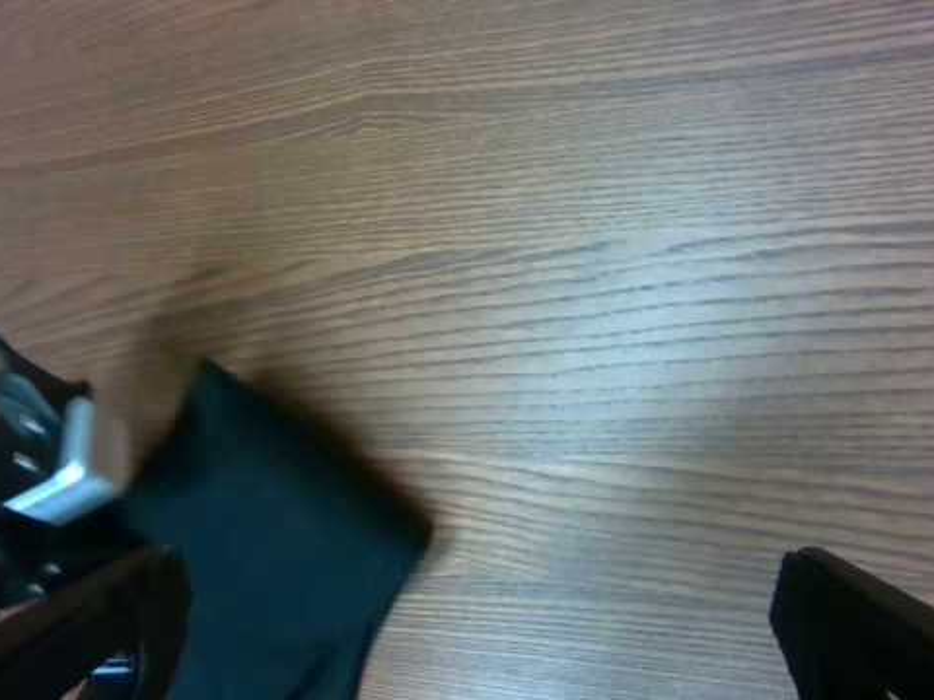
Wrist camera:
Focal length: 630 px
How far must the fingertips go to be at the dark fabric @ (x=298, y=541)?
Around 320 mm to the dark fabric @ (x=298, y=541).

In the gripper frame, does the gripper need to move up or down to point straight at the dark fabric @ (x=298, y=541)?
Move down.

